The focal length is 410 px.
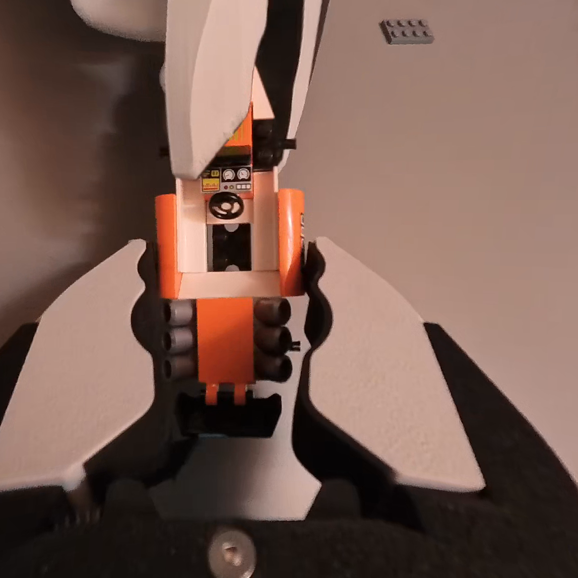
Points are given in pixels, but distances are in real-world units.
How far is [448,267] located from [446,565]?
0.600 ft

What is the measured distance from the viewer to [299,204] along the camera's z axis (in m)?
0.125

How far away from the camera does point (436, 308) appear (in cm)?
21.1

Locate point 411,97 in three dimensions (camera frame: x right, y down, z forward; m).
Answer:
(0.069, -0.113, 0.245)

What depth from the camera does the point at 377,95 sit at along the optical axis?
23.6 cm

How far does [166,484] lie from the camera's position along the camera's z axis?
14.6cm

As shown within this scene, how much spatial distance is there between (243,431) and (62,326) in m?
0.057

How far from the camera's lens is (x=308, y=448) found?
0.077m

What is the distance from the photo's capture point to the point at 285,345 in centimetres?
11.8

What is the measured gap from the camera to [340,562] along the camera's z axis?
2.04 inches

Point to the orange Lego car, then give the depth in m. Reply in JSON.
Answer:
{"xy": [227, 257], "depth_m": 0.128}

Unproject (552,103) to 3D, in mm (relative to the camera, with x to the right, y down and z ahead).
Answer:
(168, -123, 288)

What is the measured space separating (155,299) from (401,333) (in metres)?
0.069

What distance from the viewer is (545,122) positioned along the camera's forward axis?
280mm

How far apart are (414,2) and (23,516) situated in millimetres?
329

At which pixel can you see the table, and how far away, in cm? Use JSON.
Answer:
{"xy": [482, 205], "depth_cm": 24.1}
